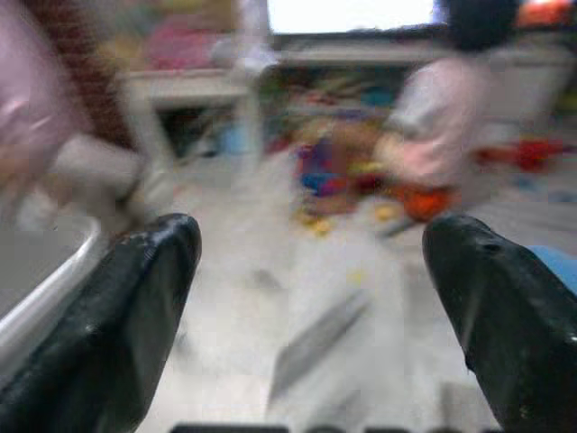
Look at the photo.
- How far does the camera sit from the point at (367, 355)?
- ~91.1 cm
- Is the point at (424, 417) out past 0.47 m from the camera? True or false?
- True
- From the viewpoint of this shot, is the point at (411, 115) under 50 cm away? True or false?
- False
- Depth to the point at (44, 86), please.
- ~93.0 cm
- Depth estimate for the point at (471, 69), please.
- ~89.3 cm
